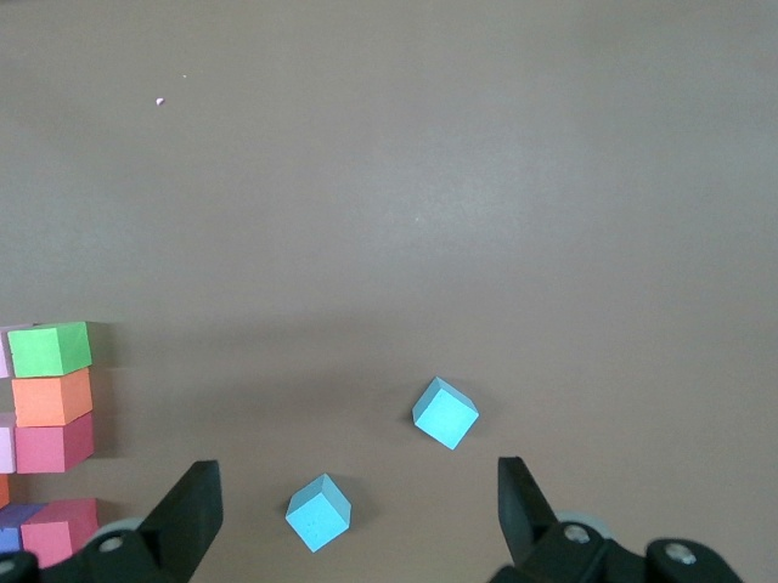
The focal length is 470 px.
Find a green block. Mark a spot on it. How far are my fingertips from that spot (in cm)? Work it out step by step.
Where the fingertips would meet: at (361, 464), depth ≈ 16.4 cm
Green block: at (52, 349), depth ≈ 57.1 cm
Ahead = object depth − fingertip depth = 57.1 − 16.4 = 40.7 cm
Right of the fingertips ≈ -40.5 cm
Down from the fingertips ≈ 0.9 cm
Distance = √(ahead² + right² + down²) = √(40.7² + (-40.5)² + 0.9²) = 57.4 cm
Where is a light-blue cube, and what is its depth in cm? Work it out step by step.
Pixel: (320, 509)
Edge pixels: (295, 530), (343, 494)
Apparent size = √((343 − 295)² + (530 − 494)²) = 60 px
Physical size ≈ 7.5 cm
Distance from the camera = focal length × physical size ÷ apparent size = 470 × 7.5 ÷ 60 = 58.8 cm
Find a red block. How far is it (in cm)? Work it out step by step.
Pixel: (46, 450)
Edge pixels: (51, 426), (60, 471)
Apparent size = √((60 − 51)² + (471 − 426)²) = 46 px
Physical size ≈ 5.9 cm
Distance from the camera = focal length × physical size ÷ apparent size = 470 × 5.9 ÷ 46 = 60.3 cm
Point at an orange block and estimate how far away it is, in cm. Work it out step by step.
Pixel: (50, 401)
Edge pixels: (49, 378), (56, 425)
Apparent size = √((56 − 49)² + (425 − 378)²) = 48 px
Physical size ≈ 6.0 cm
Distance from the camera = focal length × physical size ÷ apparent size = 470 × 6.0 ÷ 48 = 58.8 cm
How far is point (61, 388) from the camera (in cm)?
58.0
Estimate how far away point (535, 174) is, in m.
0.623
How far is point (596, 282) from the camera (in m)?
0.639
